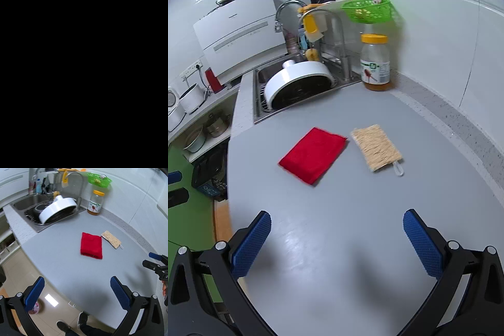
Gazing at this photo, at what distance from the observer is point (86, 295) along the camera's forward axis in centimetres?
22.1

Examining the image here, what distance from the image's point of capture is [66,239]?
326mm

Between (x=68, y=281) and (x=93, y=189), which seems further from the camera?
(x=93, y=189)

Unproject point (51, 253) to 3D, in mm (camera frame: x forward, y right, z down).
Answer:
(271, -118, 7)

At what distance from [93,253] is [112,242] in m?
0.13

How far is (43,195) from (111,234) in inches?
31.39

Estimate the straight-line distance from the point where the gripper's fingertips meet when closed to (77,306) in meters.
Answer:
0.14

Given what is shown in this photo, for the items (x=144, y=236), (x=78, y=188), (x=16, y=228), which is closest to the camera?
(x=16, y=228)

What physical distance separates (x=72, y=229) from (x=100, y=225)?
0.18 m

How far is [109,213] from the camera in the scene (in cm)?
50.0

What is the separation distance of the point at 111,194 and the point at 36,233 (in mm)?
518

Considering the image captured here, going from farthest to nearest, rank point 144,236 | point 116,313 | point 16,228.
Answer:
point 144,236, point 16,228, point 116,313

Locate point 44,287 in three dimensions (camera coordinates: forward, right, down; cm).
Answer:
(87.5, -50.8, 46.5)

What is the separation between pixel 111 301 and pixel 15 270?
4.261 feet

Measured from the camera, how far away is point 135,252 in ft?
1.35

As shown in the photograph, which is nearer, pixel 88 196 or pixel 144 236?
pixel 144 236

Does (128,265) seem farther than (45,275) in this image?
Yes

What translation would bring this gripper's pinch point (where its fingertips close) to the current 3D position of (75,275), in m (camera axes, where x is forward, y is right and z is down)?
(0.122, -0.017, 0.037)

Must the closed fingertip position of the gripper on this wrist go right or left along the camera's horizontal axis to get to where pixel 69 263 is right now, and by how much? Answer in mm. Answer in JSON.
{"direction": "left", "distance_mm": 39}

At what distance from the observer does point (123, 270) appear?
1.028 ft

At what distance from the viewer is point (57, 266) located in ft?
0.83

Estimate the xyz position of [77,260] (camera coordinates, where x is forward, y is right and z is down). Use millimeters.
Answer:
(284, -23, 30)

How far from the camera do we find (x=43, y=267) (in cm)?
23.6

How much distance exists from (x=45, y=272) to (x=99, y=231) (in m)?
0.33

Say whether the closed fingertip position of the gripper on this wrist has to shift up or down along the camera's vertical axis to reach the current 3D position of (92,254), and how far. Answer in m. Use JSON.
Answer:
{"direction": "up", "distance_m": 0.032}

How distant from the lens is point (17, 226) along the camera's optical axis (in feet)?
1.00

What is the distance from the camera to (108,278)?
0.896 ft
